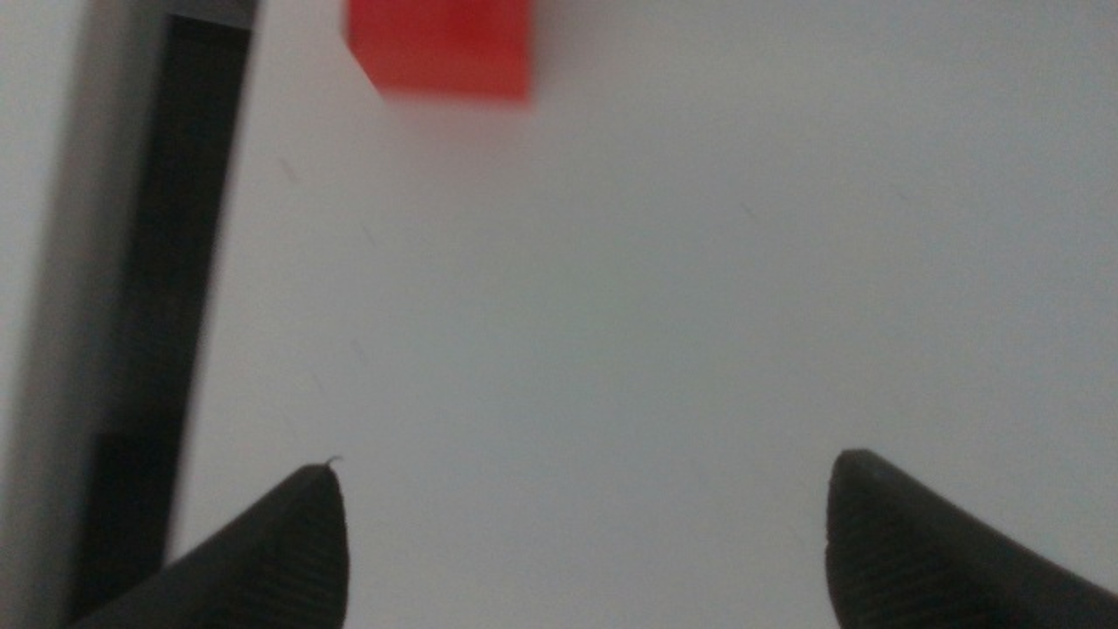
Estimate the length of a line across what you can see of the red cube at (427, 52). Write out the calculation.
Actual size ≈ 5.4 cm
Endpoints: (350, 52), (533, 52)
Size in the image = 533 - 350 = 183 px
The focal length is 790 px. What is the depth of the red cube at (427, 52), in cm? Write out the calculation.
Depth = focal length · actual size / size in the image = 790 · 5.4 / 183 = 23.3 cm
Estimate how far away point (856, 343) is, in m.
0.275
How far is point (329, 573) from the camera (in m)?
0.110
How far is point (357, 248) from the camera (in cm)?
27.1
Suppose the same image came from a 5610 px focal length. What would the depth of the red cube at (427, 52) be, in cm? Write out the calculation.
Depth = focal length · actual size / size in the image = 5610 · 5.4 / 183 = 165.5 cm
